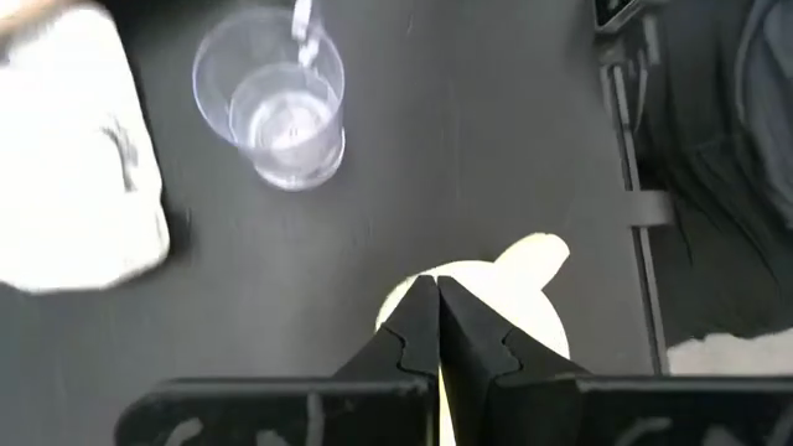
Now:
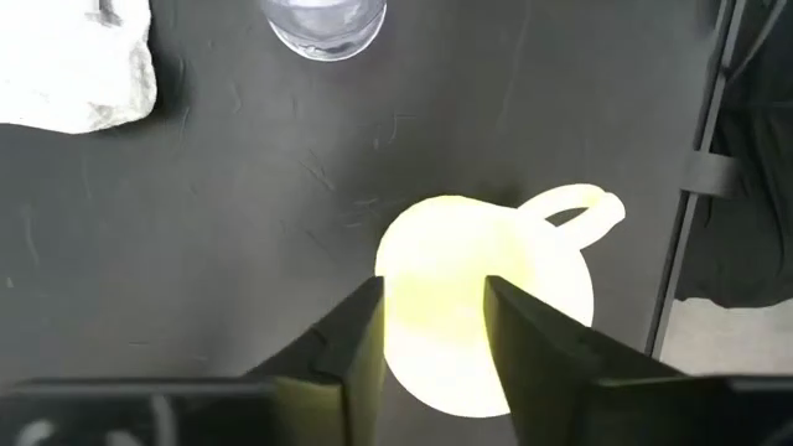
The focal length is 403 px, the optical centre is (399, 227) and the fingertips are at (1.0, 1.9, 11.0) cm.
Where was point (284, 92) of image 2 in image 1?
[274, 218]
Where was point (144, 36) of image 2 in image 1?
[158, 198]
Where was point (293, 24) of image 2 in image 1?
[274, 163]
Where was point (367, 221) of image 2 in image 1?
[366, 304]
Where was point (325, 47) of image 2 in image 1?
[303, 174]
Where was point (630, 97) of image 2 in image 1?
[558, 159]
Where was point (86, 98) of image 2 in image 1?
[116, 253]
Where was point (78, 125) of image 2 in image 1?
[108, 279]
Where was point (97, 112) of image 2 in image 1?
[124, 264]
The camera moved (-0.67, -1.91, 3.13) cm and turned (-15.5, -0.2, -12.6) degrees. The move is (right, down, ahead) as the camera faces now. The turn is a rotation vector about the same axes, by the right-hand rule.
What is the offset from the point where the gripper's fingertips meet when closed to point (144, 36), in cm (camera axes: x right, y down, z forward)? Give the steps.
Same point in image 1: (158, 198)
Lens distortion: small
Without the rotation = (158, 198) rotated by (15.5, 0.2, 12.6) degrees = (167, 27)
Shift in x = 167 - 144 = 23 px
Pixels from centre = 167 - 399 = -232 px
Depth = (focal length * move right - pixels from centre * move ahead) / shift = (403 * (-0.67) - (-232) * 3.13) / 23 = (-270.01 - (-726.16)) / 23 = 456.15 / 23 = 19.8 cm
Right of the camera ≈ -12.7 cm
Down from the camera ≈ -9.5 cm
Offset = (right, down, depth) - fingertips = (-12.7, -9.5, 19.8) - (1.0, 1.9, 11.0) = (-13.7, -11.4, 8.8) cm
Is that point where the fingertips would close? no
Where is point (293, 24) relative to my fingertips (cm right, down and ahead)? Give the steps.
Same point in image 1: (274, 163)
Lens distortion: small
Without the rotation = (274, 163) rotated by (15.5, 0.2, 12.6) degrees = (295, 15)
Shift in y = 15 - 24 = -9 px, too small to triangulate
Depth by eye ≈ 18.0 cm
Right of the camera = (x - centre x) * depth / focal length = (293 - 399) * 18.0 / 403 = -4.7 cm
Down from the camera = (y - centre y) * depth / focal length = (24 - 227) * 18.0 / 403 = -9.1 cm
Offset = (right, down, depth) - fingertips = (-4.7, -9.1, 18.0) - (1.0, 1.9, 11.0) = (-5.7, -11.0, 7.0) cm
Is that point where the fingertips would close? no
